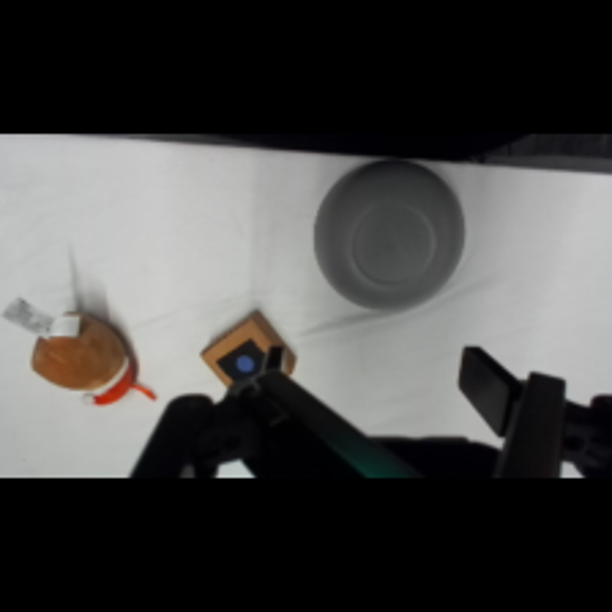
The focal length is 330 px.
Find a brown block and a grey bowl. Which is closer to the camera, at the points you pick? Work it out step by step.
Brown block: at (255, 329), depth ≈ 40.6 cm
Grey bowl: at (389, 233), depth ≈ 33.7 cm
Comparison: 33.7 < 40.6
Answer: grey bowl
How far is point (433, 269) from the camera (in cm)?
34.9
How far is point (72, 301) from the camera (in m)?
0.456
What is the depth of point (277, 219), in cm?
39.8
